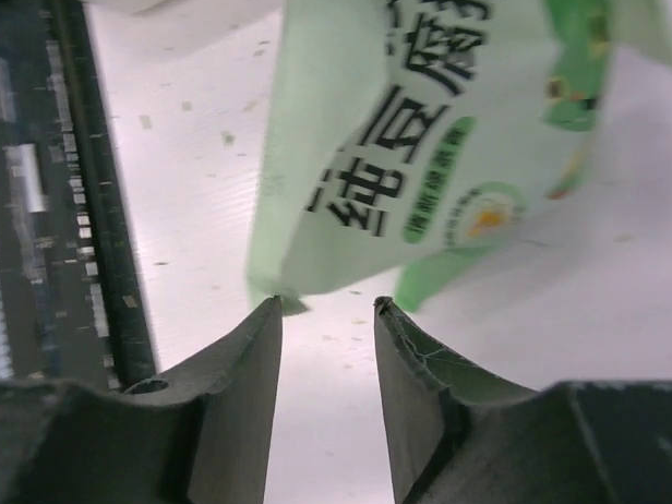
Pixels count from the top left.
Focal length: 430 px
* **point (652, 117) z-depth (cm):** 27.0
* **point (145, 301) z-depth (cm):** 36.3
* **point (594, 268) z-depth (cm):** 27.2
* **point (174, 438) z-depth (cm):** 5.0
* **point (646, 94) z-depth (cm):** 27.2
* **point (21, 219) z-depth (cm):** 40.1
